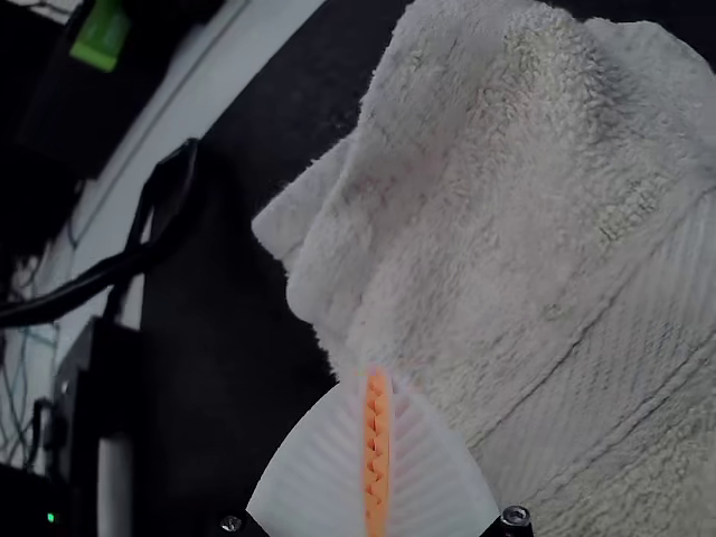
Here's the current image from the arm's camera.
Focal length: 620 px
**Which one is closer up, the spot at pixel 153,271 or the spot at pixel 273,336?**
spot at pixel 273,336

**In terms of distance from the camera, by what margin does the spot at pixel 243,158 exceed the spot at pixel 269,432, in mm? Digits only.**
111

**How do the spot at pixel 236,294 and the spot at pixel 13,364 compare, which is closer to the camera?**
spot at pixel 236,294

